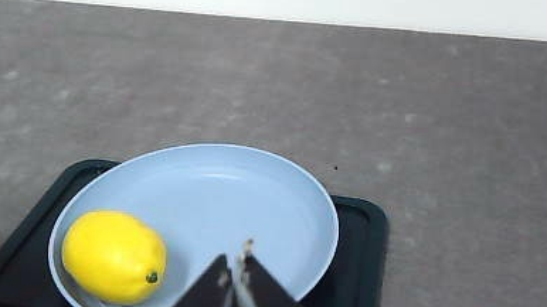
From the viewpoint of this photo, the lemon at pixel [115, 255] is 0.389 m away.
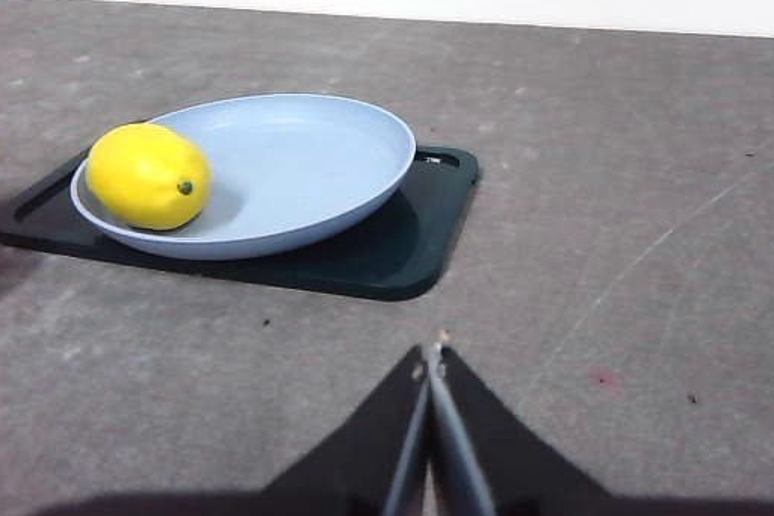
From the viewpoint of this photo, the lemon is 0.354 m away.
